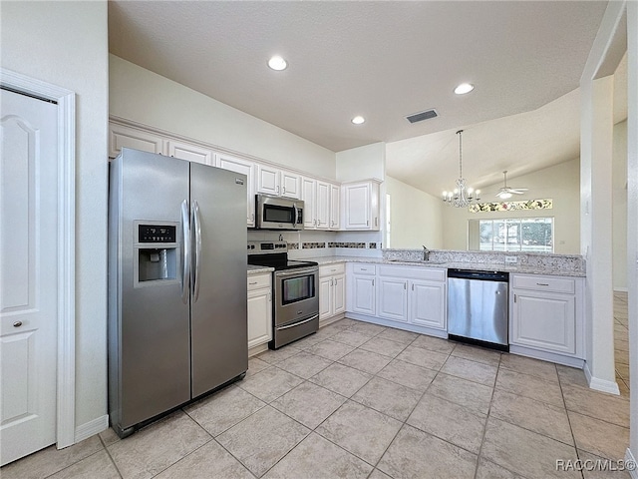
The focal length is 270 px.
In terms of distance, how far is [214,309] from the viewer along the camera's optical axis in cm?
209

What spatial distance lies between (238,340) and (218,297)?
0.44 metres

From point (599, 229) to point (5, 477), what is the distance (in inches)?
163

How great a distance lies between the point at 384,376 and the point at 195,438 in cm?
154

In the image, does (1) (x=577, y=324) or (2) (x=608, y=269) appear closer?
(2) (x=608, y=269)

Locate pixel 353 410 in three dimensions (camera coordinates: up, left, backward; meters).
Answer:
(-1.23, -0.25, -1.92)

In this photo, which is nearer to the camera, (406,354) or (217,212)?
(217,212)

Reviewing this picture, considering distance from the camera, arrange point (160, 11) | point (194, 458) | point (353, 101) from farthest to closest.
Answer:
point (353, 101) → point (160, 11) → point (194, 458)

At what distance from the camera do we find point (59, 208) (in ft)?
5.15

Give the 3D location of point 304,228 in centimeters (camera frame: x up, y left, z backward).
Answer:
(16, 21, -380)

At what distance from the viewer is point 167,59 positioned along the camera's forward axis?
232 cm

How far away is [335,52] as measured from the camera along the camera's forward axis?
2.22 metres

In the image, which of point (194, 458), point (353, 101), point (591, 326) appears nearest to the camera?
point (194, 458)

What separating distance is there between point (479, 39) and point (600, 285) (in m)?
2.18

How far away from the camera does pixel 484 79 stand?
2.59 meters

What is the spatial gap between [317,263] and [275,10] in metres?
2.54

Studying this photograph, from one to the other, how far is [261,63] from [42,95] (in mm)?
1554

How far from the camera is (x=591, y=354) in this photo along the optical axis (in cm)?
225

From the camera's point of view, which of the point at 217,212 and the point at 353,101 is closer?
the point at 217,212

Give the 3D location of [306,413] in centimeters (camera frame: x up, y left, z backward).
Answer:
(-123, 9, -188)

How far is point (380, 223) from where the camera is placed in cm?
433

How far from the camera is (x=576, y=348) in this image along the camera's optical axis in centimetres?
251

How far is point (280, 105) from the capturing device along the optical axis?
312 cm
